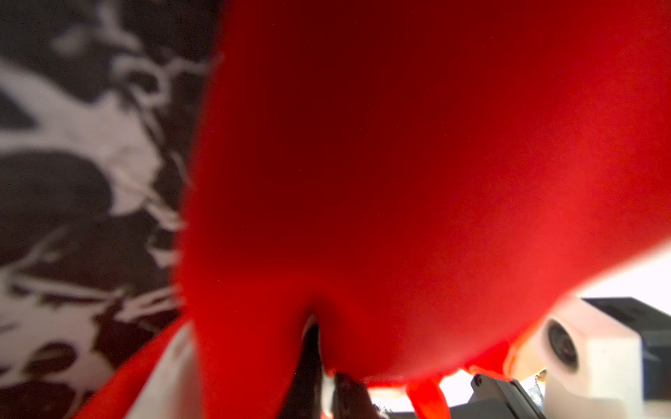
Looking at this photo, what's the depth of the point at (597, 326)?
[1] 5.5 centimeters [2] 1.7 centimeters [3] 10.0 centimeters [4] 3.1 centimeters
[3] 10.0 centimeters
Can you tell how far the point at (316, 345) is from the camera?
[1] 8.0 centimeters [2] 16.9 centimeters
[1] 8.0 centimeters
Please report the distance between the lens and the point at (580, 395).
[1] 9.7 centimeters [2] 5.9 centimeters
[1] 9.7 centimeters
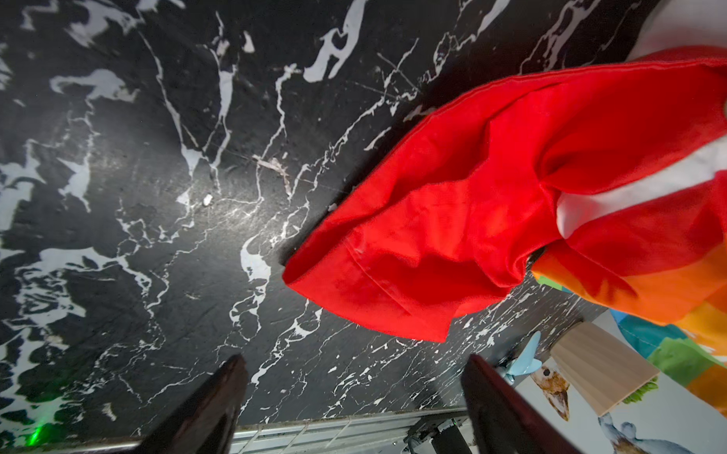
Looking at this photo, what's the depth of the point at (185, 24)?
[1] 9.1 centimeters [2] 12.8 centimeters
[1] 9.1 centimeters
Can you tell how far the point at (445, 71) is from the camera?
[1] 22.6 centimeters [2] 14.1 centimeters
[2] 14.1 centimeters
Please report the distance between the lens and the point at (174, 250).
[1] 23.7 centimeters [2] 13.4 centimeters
[2] 13.4 centimeters
